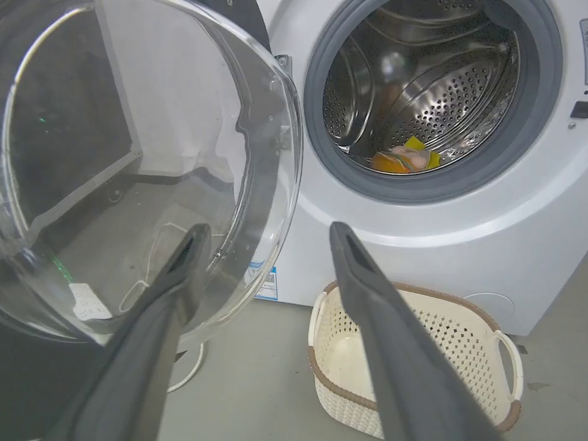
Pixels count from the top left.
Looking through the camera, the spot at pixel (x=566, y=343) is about 65.6 centimeters away.
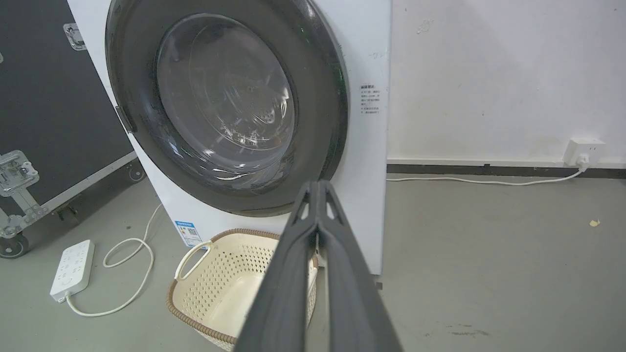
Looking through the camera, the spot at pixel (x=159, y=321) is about 60.0 centimeters away.
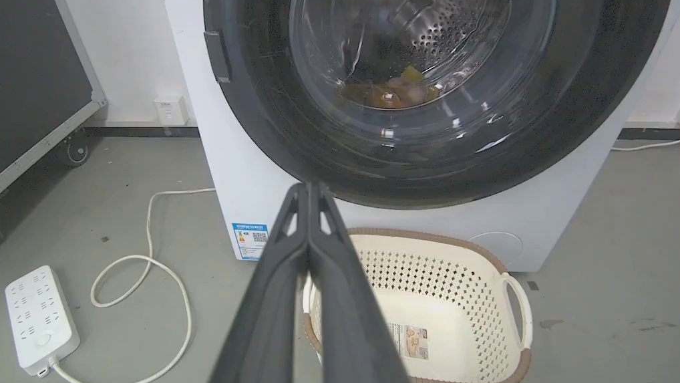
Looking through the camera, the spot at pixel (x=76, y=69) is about 93.9 centimeters away.
